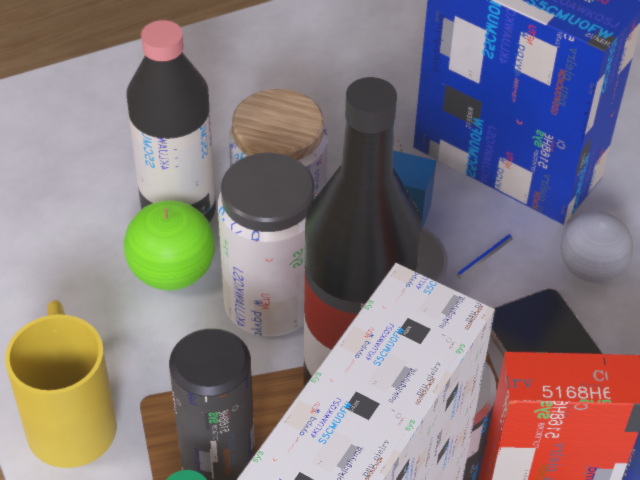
Prompt: quick check: the mug at (68, 412) or point (7, 115) closer to cam?
Response: mug at (68, 412)

Prompt: As seen in the photo, which lies farther from the camera: the bottle at (356, 223) or point (309, 2)?
Response: point (309, 2)

Prompt: Say how far the bottle at (356, 223) is from the mug at (68, 412). [centimetres] Roughly is fine.
Response: 24

Prompt: Need depth of the can at (213, 403) from the camera. [centimetres] Roughly is fine.
Response: 87

Prompt: Estimate depth: point (30, 395). [centimetres] Roughly is fine.
Response: 91

Prompt: From the camera's point of view, which is nearer: point (587, 20) or point (223, 100)?
Response: point (587, 20)

